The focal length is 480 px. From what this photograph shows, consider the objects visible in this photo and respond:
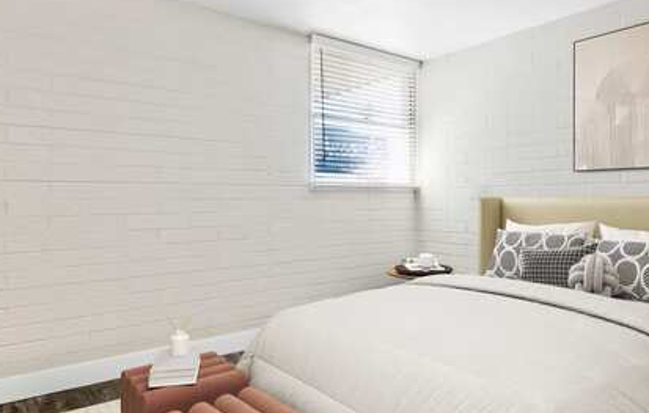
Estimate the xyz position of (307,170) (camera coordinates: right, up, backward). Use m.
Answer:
(-0.14, 0.30, -3.97)

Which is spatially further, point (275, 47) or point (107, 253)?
point (275, 47)

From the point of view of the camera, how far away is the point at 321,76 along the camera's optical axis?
4044mm

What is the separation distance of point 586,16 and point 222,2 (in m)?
2.58

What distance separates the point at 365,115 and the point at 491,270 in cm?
186

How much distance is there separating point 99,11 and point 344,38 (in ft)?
6.19

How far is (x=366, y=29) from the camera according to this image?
379cm

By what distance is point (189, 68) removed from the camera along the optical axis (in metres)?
3.38

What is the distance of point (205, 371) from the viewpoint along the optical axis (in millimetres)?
2136

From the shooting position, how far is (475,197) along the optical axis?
4153 millimetres

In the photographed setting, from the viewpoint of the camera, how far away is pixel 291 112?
3893 millimetres

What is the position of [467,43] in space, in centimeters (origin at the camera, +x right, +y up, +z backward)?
(125, 142, -409)

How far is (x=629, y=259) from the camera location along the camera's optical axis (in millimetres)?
2628

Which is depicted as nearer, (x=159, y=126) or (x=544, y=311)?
(x=544, y=311)

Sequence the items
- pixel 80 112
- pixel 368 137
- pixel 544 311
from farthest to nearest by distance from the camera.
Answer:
pixel 368 137 → pixel 80 112 → pixel 544 311

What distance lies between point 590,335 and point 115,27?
314 cm

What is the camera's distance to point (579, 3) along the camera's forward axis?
3.23 m

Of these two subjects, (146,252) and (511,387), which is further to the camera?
(146,252)

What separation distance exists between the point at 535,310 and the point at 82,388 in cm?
261

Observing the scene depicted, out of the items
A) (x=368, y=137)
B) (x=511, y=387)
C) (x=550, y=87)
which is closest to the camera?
(x=511, y=387)

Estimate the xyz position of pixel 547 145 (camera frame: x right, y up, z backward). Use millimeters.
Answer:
(1720, 473, -3612)

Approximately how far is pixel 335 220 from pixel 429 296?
1.75 m

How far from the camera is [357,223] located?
168 inches
